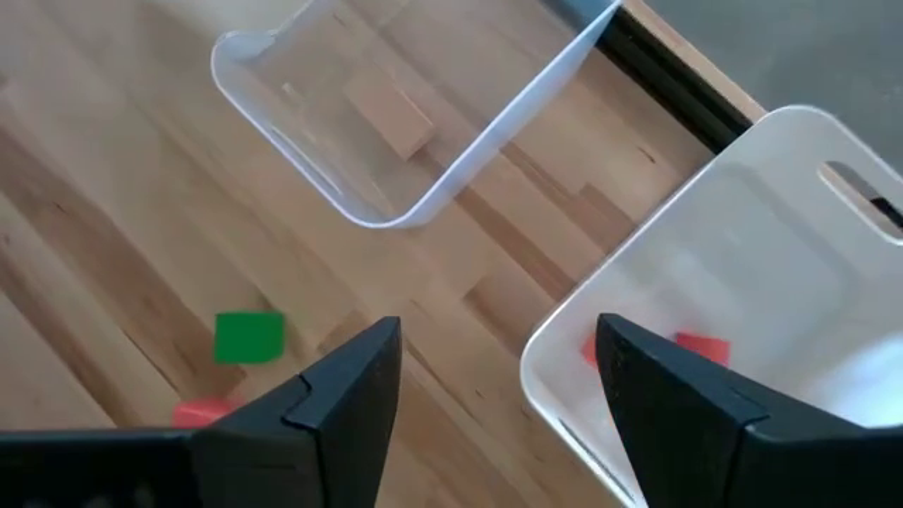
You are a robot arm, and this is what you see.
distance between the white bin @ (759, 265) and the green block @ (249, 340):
317 mm
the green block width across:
40 mm
